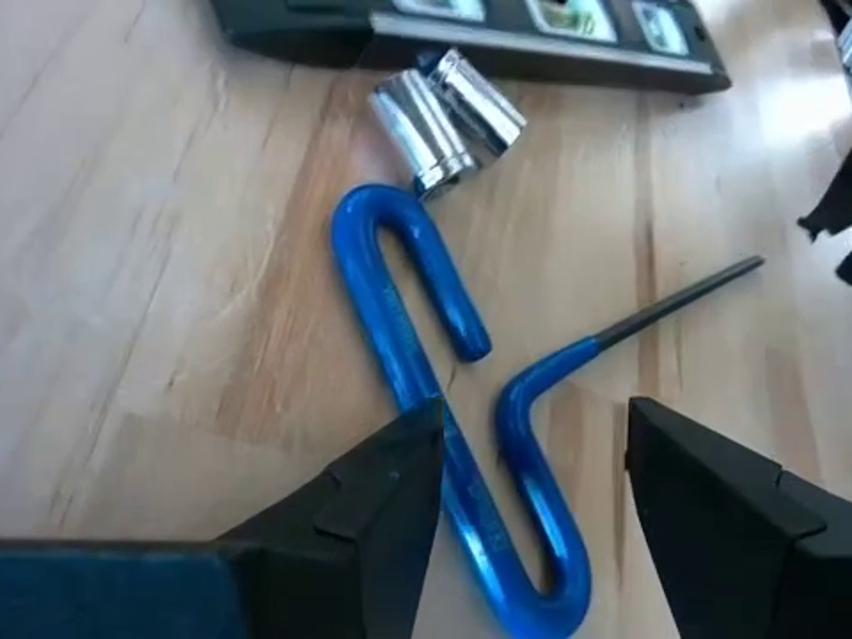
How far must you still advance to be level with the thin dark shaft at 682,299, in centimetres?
8.9cm
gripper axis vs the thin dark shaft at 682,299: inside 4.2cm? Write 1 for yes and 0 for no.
0
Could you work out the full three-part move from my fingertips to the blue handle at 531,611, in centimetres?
0.2cm left, then 3.9cm down, then 0.7cm back
